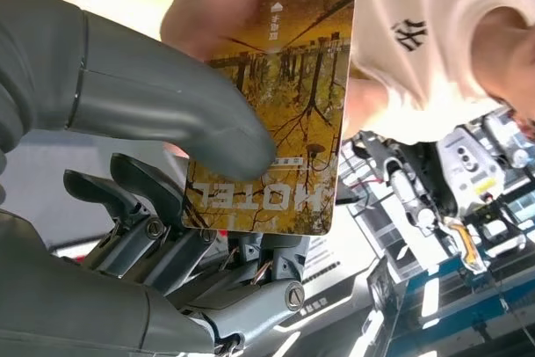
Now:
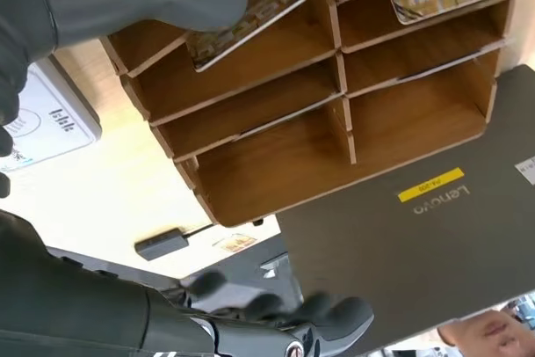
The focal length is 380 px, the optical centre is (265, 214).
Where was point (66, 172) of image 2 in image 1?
out of view
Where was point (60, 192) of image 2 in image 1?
out of view
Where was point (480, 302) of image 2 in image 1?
out of view
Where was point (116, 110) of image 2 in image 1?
out of view
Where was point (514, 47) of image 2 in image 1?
out of view
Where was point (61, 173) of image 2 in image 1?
out of view
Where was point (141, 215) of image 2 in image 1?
out of view
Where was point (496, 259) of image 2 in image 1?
out of view
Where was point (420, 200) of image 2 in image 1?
out of view
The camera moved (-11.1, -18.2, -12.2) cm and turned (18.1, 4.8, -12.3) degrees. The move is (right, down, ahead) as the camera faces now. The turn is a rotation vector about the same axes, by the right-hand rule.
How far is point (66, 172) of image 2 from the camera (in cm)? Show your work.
In image 1: out of view, so can't triangulate
Estimated depth ≈ 35.3 cm
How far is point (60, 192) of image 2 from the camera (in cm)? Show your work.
In image 1: out of view, so can't triangulate
Estimated depth ≈ 37.4 cm
